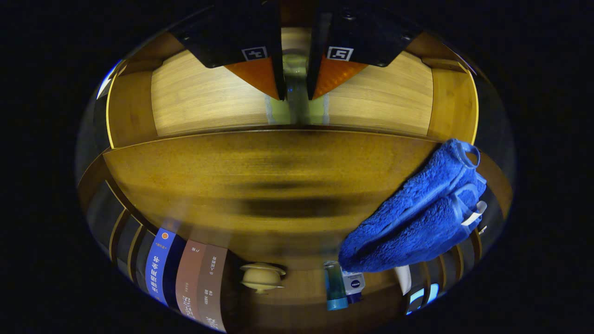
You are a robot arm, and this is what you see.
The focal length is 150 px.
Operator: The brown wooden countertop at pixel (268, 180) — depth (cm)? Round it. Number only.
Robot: 10
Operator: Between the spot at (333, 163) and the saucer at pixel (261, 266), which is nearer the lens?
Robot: spot at (333, 163)
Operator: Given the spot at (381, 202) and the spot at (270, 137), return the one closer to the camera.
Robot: spot at (270, 137)
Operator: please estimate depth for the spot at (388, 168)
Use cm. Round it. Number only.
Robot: 10
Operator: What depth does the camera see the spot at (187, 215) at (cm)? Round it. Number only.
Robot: 13
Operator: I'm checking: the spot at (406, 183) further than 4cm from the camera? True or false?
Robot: True
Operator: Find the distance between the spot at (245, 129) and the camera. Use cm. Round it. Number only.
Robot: 8
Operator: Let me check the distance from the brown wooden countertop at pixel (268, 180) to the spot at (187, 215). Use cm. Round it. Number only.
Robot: 12
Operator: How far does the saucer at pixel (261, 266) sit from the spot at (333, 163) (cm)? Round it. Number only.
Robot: 25
